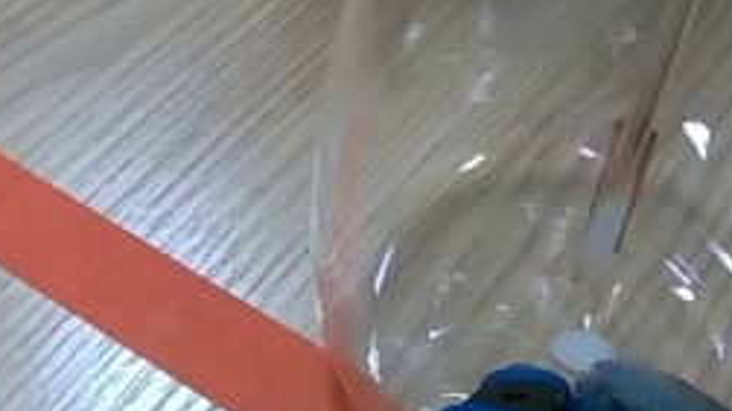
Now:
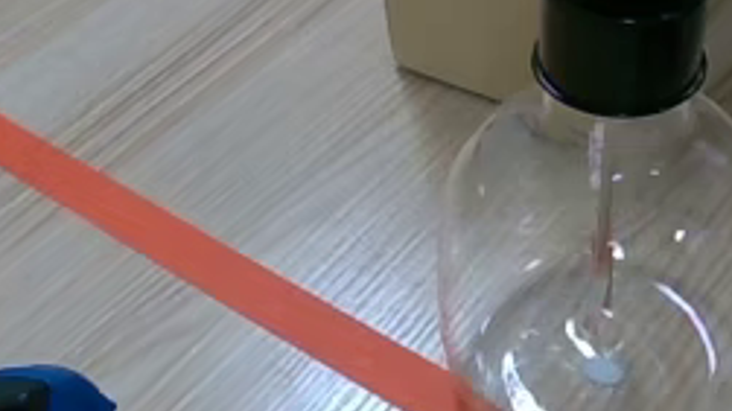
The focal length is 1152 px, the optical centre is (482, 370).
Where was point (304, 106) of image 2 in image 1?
out of view
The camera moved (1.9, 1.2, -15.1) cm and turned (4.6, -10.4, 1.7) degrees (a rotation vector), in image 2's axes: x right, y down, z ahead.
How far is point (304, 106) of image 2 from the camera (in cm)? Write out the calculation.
Match in image 1: out of view, so can't triangulate
Depth by eye: about 43.8 cm
